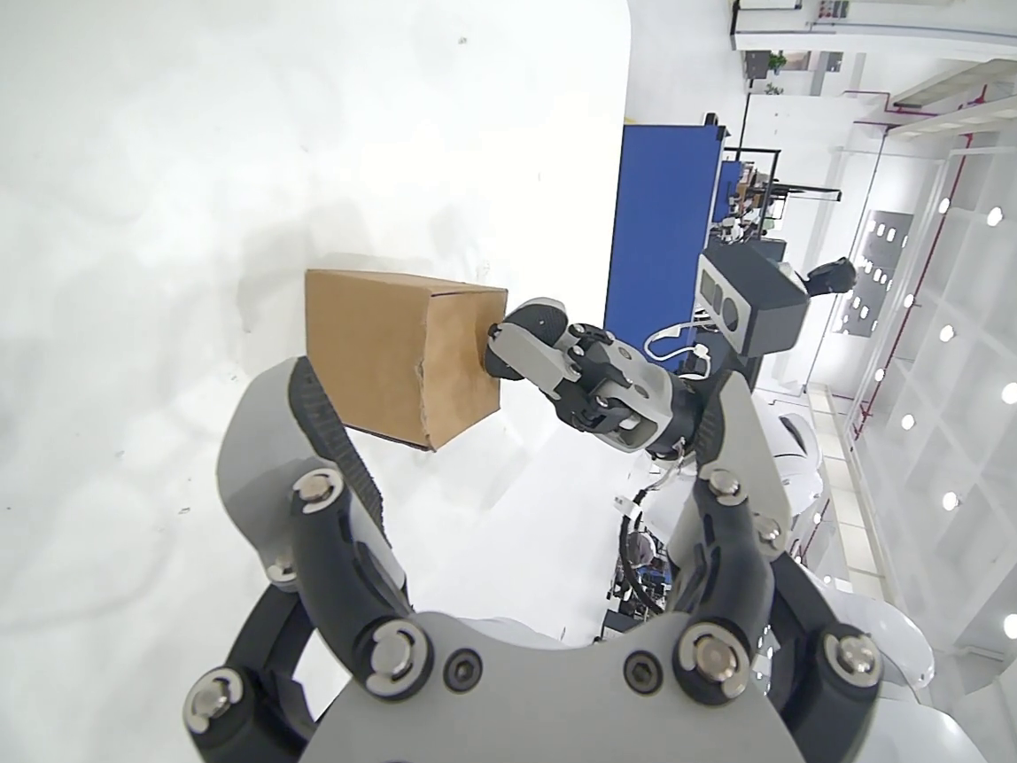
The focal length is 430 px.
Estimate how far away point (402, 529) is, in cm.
35.0
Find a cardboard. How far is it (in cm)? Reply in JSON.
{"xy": [395, 346], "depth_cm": 21.0}
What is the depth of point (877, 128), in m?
5.495
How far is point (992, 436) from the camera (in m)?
4.178
